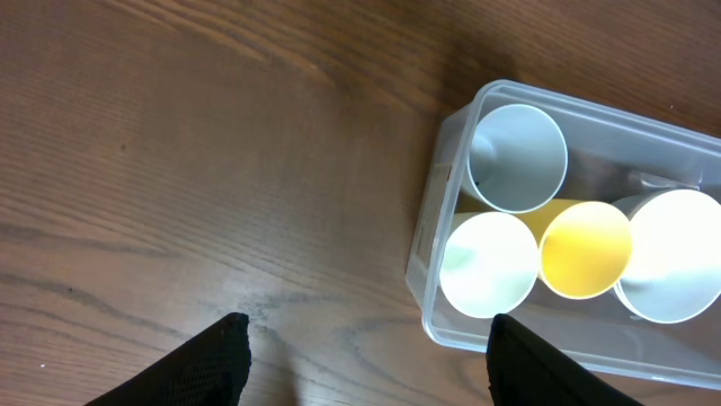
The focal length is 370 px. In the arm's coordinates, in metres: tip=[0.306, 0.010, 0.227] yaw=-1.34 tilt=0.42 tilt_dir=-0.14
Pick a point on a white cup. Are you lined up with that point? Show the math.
White cup: at (667, 289)
Spot straight below the gripper: (321, 222)
Offset right in the image ≈ 0.320 m
Offset up in the image ≈ -0.061 m
Image right, in the arm's axes = (cos(yaw), sin(yaw)) = (cos(-1.34), sin(-1.34)) = (0.229, -0.973)
Image up, in the arm's axes = (-sin(yaw), cos(yaw)) = (0.973, 0.229)
Move = offset right * image right + offset up * image up = 0.320 * (0.229, -0.973) + (-0.061) * (0.973, 0.229) = (0.014, -0.325) m
Target = tip + move = (0.306, 0.010) + (0.014, -0.325) = (0.320, -0.315) m
Length of the move = sqrt(0.014^2 + (-0.325)^2) = 0.325 m
Lined up (within 0.02 m)? 0.325 >= 0.02, so no
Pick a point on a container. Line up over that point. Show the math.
Container: at (637, 156)
Spot straight below the gripper: (321, 222)
Offset right in the image ≈ 0.284 m
Offset up in the image ≈ 0.063 m
Image right, in the arm's axes = (cos(yaw), sin(yaw)) = (cos(-1.34), sin(-1.34)) = (0.229, -0.973)
Image up, in the arm's axes = (-sin(yaw), cos(yaw)) = (0.973, 0.229)
Move = offset right * image right + offset up * image up = 0.284 * (0.229, -0.973) + 0.063 * (0.973, 0.229) = (0.126, -0.262) m
Target = tip + move = (0.306, 0.010) + (0.126, -0.262) = (0.432, -0.252) m
Length of the move = sqrt(0.126^2 + (-0.262)^2) = 0.291 m
Already lined up (within 0.02 m)? 0.291 >= 0.02, so no
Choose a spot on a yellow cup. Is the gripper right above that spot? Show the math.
Yellow cup: at (579, 229)
Spot straight below the gripper: (321, 222)
Offset right in the image ≈ 0.195 m
Offset up in the image ≈ 0.003 m
Image right, in the arm's axes = (cos(yaw), sin(yaw)) = (cos(-1.34), sin(-1.34)) = (0.229, -0.973)
Image up, in the arm's axes = (-sin(yaw), cos(yaw)) = (0.973, 0.229)
Move = offset right * image right + offset up * image up = 0.195 * (0.229, -0.973) + 0.003 * (0.973, 0.229) = (0.048, -0.189) m
Target = tip + move = (0.306, 0.010) + (0.048, -0.189) = (0.354, -0.179) m
Length of the move = sqrt(0.048^2 + (-0.189)^2) = 0.195 m
Lined up (within 0.02 m)? 0.195 >= 0.02, so no
